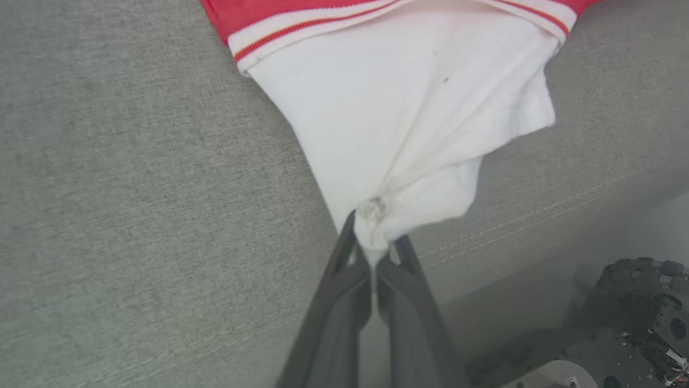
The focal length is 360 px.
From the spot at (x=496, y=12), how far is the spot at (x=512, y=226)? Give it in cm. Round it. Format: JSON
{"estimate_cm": 12}
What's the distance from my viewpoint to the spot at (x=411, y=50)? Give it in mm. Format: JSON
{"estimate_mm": 165}
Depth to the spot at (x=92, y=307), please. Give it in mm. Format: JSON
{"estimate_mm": 158}
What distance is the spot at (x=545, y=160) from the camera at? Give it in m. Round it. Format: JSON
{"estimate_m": 0.20}
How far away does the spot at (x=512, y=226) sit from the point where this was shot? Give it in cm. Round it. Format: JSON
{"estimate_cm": 20}
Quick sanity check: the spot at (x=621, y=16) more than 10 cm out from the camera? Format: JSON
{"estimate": true}
